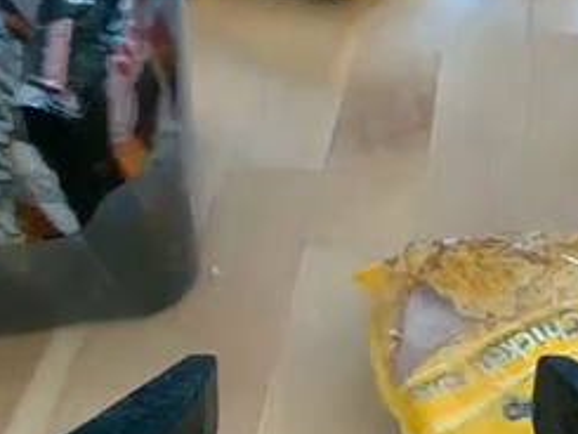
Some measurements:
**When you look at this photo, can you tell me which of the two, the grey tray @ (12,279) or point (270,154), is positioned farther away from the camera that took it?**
Point (270,154).

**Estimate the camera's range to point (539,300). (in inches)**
Around 10.3 in.

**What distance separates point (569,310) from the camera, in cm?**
Around 25.9 cm.

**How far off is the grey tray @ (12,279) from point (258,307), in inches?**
Around 3.8 in.

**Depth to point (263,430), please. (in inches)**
Around 10.9 in.

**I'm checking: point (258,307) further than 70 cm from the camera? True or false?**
False.

